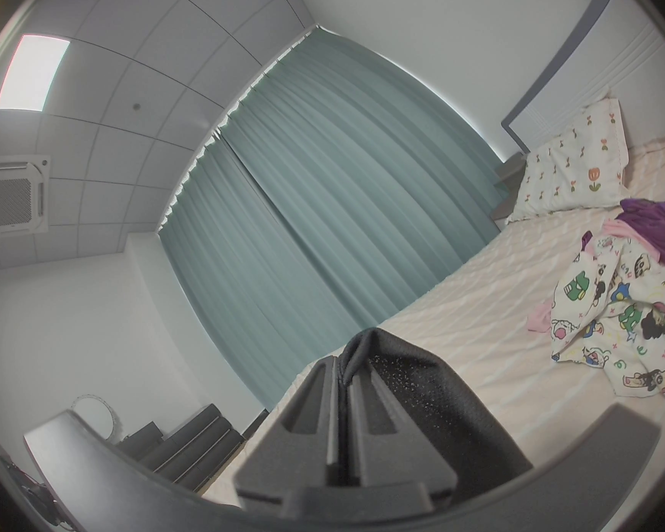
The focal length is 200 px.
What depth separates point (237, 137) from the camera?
1674 millimetres

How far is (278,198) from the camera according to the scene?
161.0cm

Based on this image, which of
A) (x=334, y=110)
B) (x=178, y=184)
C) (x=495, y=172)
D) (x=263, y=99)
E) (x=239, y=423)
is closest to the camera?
(x=495, y=172)

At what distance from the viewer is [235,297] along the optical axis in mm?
1925

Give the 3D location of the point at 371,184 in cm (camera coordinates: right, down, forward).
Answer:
(28.2, -59.1, 136.5)

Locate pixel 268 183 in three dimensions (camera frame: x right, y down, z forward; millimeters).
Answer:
(-575, -726, 1624)

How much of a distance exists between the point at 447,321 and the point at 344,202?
1.106 m

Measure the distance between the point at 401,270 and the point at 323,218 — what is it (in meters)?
0.710

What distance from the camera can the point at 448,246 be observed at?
1.267 metres

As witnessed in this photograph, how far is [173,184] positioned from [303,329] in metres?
2.361

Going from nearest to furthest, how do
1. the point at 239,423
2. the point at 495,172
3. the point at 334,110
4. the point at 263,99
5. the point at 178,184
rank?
the point at 495,172 → the point at 334,110 → the point at 263,99 → the point at 239,423 → the point at 178,184

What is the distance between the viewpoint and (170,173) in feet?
5.901

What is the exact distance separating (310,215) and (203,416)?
7.474 feet

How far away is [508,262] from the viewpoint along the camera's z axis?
58.3 cm

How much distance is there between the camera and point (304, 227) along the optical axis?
1571mm

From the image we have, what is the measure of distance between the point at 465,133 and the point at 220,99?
231.2cm

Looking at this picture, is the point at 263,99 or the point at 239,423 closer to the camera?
the point at 263,99

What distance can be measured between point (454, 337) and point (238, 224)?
189.6 cm

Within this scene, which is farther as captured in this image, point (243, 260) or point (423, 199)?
point (243, 260)

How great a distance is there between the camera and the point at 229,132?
5.579 ft

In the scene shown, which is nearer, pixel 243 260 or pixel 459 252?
pixel 459 252

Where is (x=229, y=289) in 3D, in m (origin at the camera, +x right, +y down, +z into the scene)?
(-1.079, 0.253, 1.939)

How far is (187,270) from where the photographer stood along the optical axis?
7.017ft
